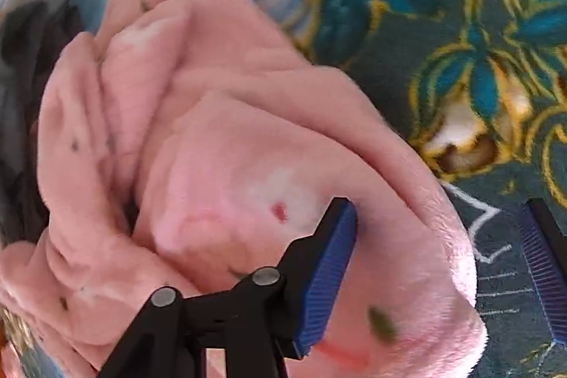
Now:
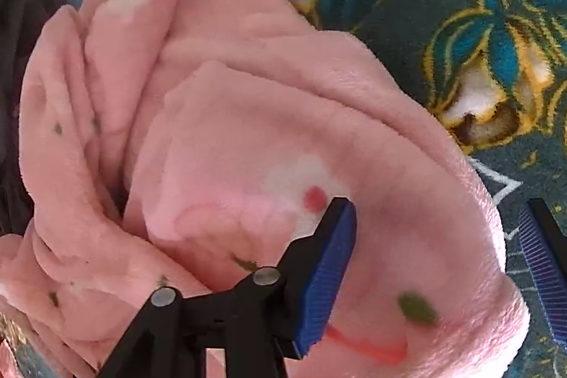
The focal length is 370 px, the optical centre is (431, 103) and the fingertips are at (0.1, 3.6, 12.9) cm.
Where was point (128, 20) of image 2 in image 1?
[141, 50]
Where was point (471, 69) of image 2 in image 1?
[453, 101]
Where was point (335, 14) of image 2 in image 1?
[329, 49]
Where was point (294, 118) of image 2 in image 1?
[288, 145]
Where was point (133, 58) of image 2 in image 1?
[145, 85]
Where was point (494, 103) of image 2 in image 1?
[475, 134]
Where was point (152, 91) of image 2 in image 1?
[162, 117]
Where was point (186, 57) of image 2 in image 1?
[194, 87]
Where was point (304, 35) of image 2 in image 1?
[300, 70]
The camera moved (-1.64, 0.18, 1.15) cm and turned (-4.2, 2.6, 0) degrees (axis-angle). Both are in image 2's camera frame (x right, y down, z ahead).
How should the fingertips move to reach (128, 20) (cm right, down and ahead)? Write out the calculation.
Same point in image 1: (141, 50)
Lens distortion: too large to triangulate
Depth ≈ 14.7 cm
Right of the camera ≈ -16.5 cm
Down from the camera ≈ -4.5 cm
Offset = (right, down, depth) - fingertips = (-16.5, -4.5, 14.7) - (0.1, 3.6, 12.9) = (-16.6, -8.1, 1.8) cm
Would the fingertips close on that exact spot? no
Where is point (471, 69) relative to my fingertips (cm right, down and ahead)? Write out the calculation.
Same point in image 1: (453, 101)
Lens distortion: small
Without the rotation = (453, 101) rotated by (4.2, -2.6, 0) degrees = (436, 74)
Parallax in x = 436 - 471 = -35 px
Pixels from centre = 436 - 431 = 5 px
Depth = (focal length * move right - pixels from centre * move ahead) / parallax = (370 * (-1.64) - 5 * 1.15) / (-35) = (-606.8 - 5.75) / (-35) = -612.55 / (-35) = 17.5 cm
Right of the camera = (x - centre x) * depth / focal length = (471 - 431) * 17.5 / 370 = 1.9 cm
Down from the camera = (y - centre y) * depth / focal length = (69 - 103) * 17.5 / 370 = -1.6 cm
Offset = (right, down, depth) - fingertips = (1.9, -1.6, 17.5) - (0.1, 3.6, 12.9) = (1.8, -5.2, 4.6) cm
Would the fingertips close on that exact spot? no
